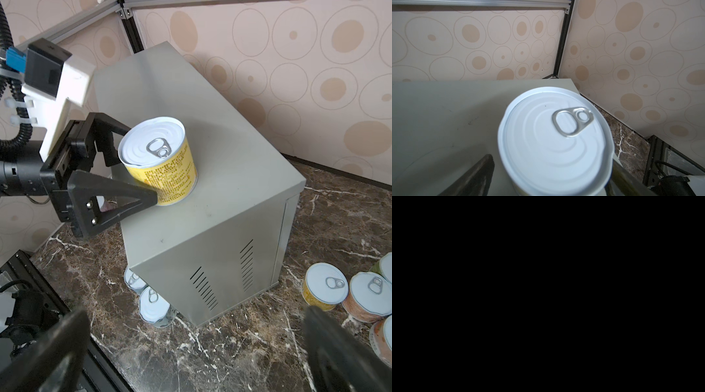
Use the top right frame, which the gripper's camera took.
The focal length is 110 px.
To line up on the ribbed white lid at (553, 140), the camera view shows the gripper should go up.
The depth of the ribbed white lid at (553, 140) is seven centimetres.
